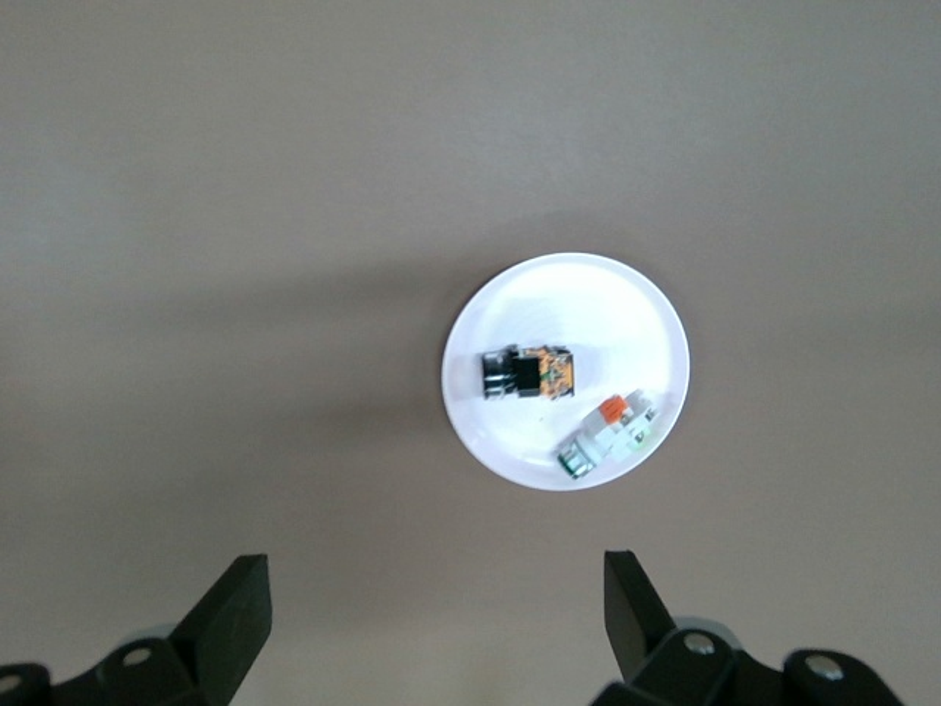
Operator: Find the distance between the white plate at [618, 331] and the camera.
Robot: Depth: 430 mm.
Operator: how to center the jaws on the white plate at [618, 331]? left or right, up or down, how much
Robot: 123 mm to the right and 46 mm up, roughly.
